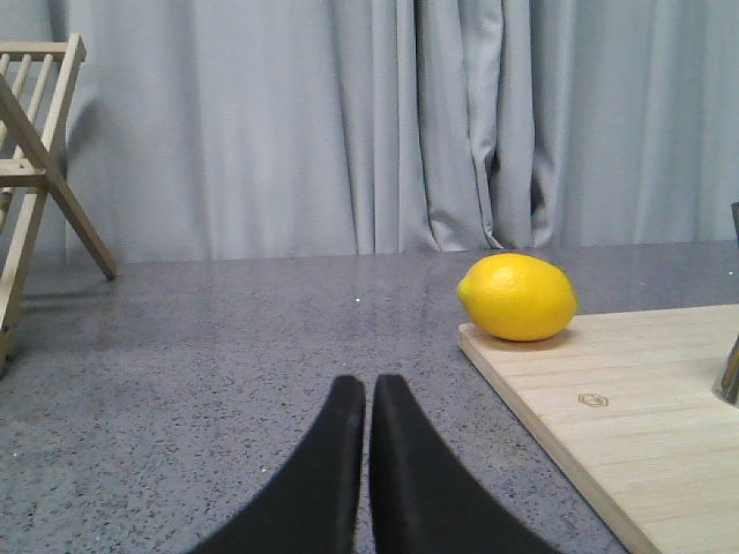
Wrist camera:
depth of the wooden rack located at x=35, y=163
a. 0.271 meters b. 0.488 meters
b
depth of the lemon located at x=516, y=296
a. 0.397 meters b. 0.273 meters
a
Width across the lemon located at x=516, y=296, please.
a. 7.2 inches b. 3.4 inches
b
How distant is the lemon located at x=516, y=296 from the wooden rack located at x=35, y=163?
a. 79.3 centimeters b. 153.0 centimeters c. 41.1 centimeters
c
